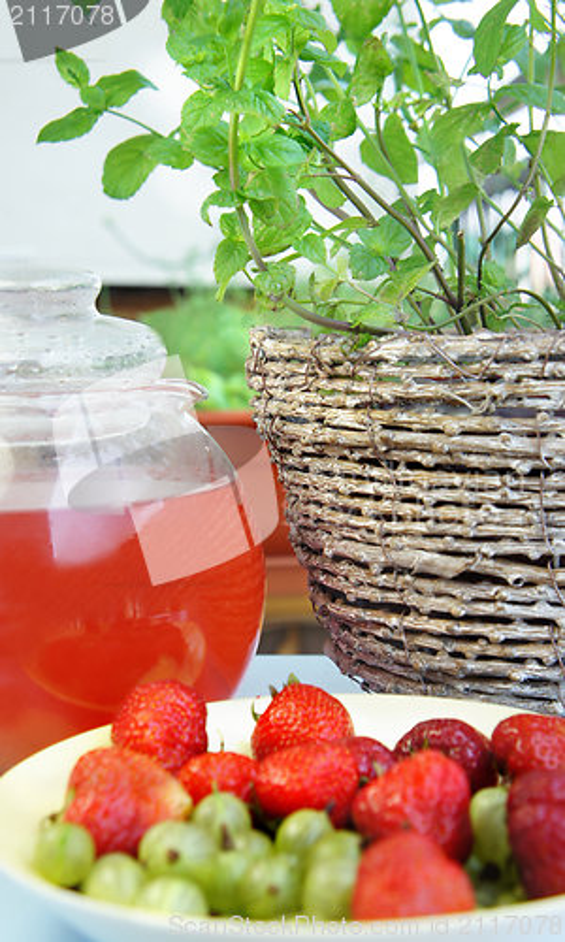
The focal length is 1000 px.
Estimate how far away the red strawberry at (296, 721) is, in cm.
43.5
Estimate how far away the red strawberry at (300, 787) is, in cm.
36.0
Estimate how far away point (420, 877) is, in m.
0.28
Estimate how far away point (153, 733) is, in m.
0.42
